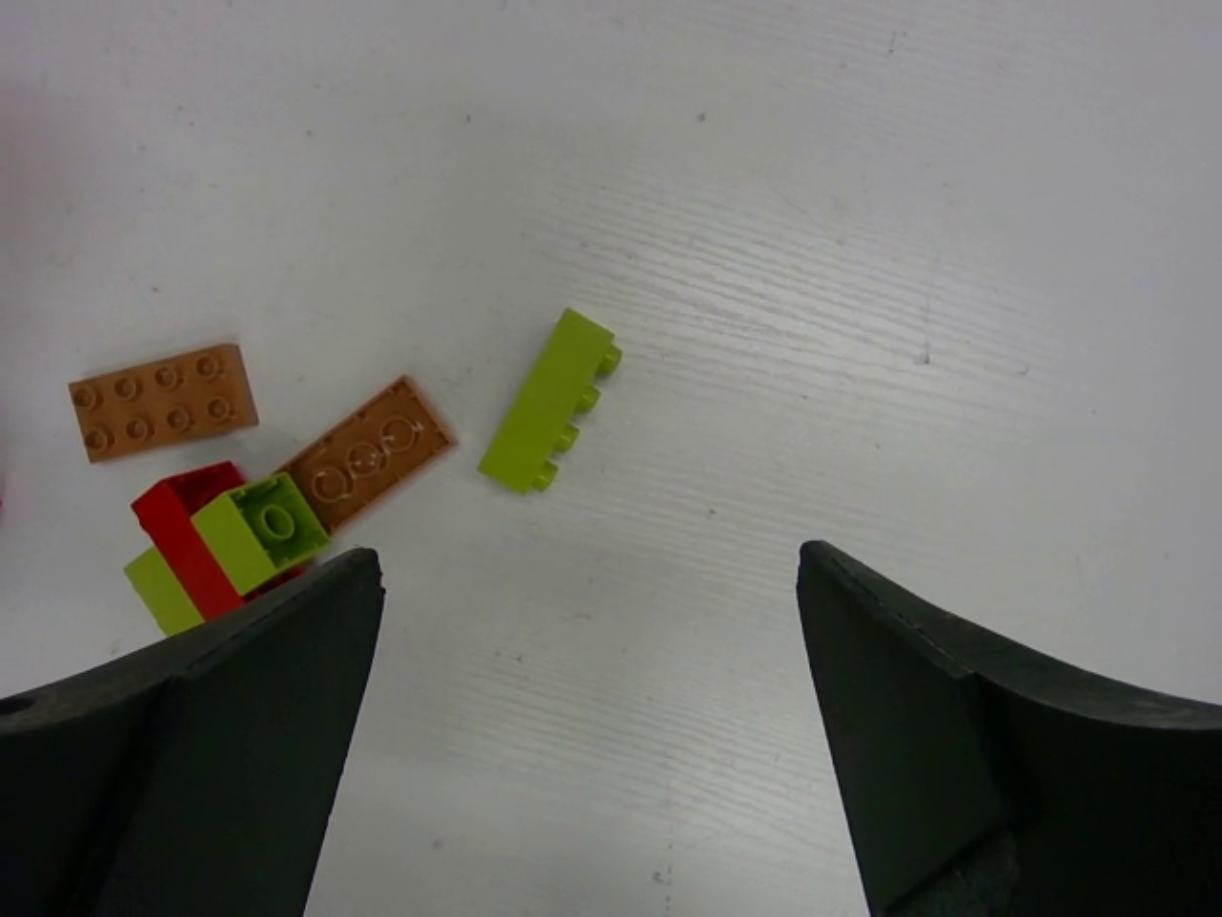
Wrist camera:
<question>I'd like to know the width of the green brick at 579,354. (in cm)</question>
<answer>around 2 centimetres</answer>
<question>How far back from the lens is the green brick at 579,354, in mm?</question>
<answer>around 256 millimetres</answer>
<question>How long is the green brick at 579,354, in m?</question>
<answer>around 0.06 metres</answer>
